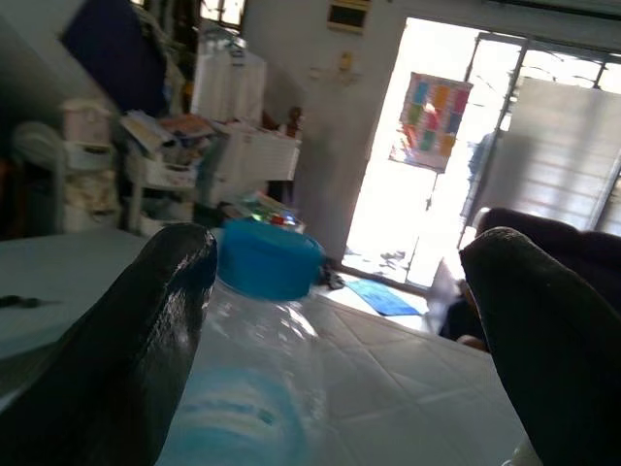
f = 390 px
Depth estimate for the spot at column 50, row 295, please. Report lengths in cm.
92.0 cm.
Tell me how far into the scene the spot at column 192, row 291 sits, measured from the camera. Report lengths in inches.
3.2 in.
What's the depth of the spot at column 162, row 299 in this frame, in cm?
6.7 cm.
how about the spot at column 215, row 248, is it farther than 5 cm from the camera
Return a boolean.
True
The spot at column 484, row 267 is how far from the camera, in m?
0.093 m.
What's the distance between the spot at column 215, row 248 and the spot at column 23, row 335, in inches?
35.7 in.
